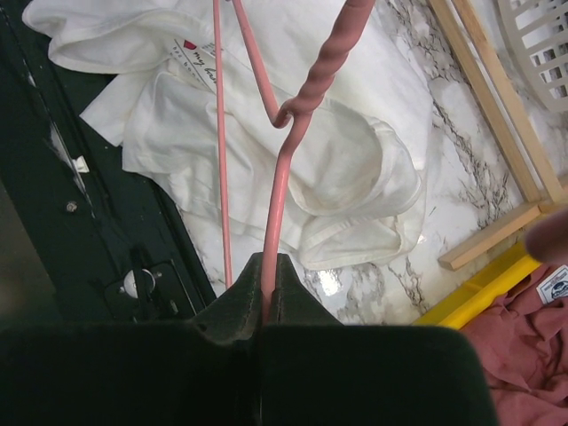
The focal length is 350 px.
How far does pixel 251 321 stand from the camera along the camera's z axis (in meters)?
0.078

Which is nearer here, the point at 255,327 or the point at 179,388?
the point at 179,388

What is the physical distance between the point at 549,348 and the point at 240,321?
1.321 feet

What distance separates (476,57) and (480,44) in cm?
1.4

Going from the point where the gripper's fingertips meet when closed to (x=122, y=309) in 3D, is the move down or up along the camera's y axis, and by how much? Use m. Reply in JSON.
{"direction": "down", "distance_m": 0.073}

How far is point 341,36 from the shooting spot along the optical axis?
7.0cm

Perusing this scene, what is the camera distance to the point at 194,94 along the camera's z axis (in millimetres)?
282

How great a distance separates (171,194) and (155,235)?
0.044 metres

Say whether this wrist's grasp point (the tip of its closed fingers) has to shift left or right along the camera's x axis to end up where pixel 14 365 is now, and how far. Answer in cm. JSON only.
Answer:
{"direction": "left", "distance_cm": 1.9}

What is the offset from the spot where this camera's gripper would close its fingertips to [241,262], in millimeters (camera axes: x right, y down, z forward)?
(-40, 29, 213)

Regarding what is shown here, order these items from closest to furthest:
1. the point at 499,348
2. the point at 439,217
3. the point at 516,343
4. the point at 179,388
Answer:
the point at 179,388, the point at 499,348, the point at 516,343, the point at 439,217

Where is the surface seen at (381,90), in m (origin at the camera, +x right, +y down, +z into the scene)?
(0.077, -0.101, 0.283)

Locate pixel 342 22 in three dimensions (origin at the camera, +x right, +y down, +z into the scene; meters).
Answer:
(0.011, -0.039, 0.070)

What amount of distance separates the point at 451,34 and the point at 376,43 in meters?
0.147

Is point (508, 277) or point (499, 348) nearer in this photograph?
point (499, 348)

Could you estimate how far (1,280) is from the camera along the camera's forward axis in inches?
12.79

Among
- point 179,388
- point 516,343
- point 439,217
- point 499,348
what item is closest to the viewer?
point 179,388

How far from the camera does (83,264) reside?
336 millimetres

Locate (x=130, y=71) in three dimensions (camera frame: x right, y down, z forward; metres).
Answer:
(-0.148, -0.137, 0.330)

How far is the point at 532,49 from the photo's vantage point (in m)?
0.363

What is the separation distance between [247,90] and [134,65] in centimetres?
12.7

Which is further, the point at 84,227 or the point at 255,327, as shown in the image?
the point at 84,227

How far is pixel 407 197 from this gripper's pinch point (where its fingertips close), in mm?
167

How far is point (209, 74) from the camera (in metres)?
0.287

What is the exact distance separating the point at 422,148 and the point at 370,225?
0.095m

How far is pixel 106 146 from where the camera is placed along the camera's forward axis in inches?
13.31

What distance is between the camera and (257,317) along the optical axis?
82 millimetres
